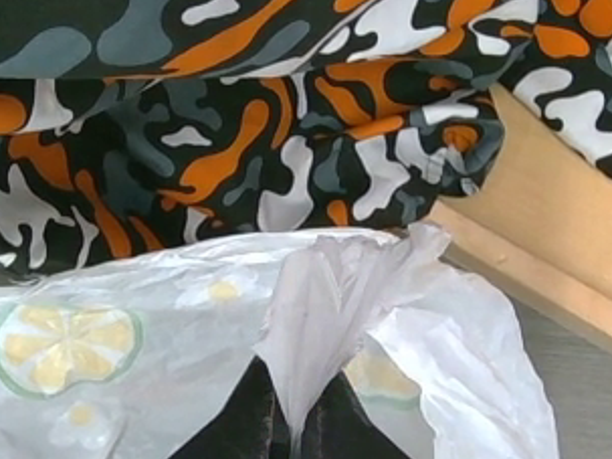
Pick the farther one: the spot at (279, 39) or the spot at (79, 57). The farther one is the spot at (279, 39).
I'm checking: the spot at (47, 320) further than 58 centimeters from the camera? no
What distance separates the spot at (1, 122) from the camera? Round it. It's about 22 centimeters away.
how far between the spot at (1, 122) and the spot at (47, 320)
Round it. roughly 8 centimeters
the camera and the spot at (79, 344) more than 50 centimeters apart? no
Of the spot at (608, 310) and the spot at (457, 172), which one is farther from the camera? The spot at (457, 172) is further.
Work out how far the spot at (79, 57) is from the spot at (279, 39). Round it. Around 7 centimeters.
